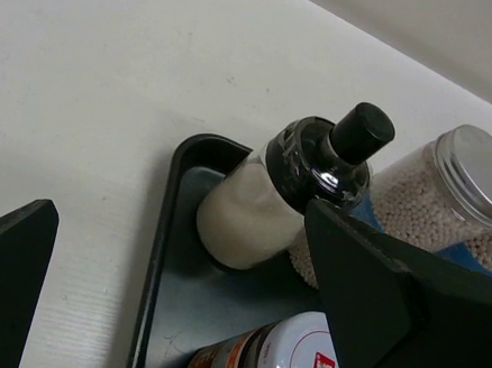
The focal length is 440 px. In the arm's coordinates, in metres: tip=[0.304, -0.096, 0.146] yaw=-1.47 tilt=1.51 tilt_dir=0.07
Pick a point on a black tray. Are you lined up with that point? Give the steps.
Black tray: at (197, 303)
Spot straight below the gripper: (73, 313)
Error right in the image ≈ 0.078 m
Error up in the image ≈ 0.017 m
Image right, in the arm's axes = (cos(yaw), sin(yaw)) = (cos(-1.47), sin(-1.47)) = (0.101, -0.995)
Image up, in the arm's axes = (-sin(yaw), cos(yaw)) = (0.995, 0.101)
Move = error right × image right + error up × image up = 0.078 × (0.101, -0.995) + 0.017 × (0.995, 0.101) = (0.025, -0.076) m
Target = tip + move = (0.304, -0.096) + (0.025, -0.076) = (0.329, -0.172) m
Length of the move = √(0.025² + (-0.076)²) = 0.080 m
Lined up (within 0.02 m)? 0.080 ≥ 0.02, so no
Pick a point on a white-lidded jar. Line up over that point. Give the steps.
White-lidded jar: at (454, 191)
Spot straight below the gripper: (73, 313)
Error right in the image ≈ 0.156 m
Error up in the image ≈ 0.048 m
Image right, in the arm's axes = (cos(yaw), sin(yaw)) = (cos(-1.47), sin(-1.47)) = (0.101, -0.995)
Image up, in the arm's axes = (-sin(yaw), cos(yaw)) = (0.995, 0.101)
Move = error right × image right + error up × image up = 0.156 × (0.101, -0.995) + 0.048 × (0.995, 0.101) = (0.064, -0.150) m
Target = tip + move = (0.304, -0.096) + (0.064, -0.150) = (0.368, -0.246) m
Length of the move = √(0.064² + (-0.150)²) = 0.163 m
Lined up to begin with (within 0.02 m)? 0.163 ≥ 0.02, so no
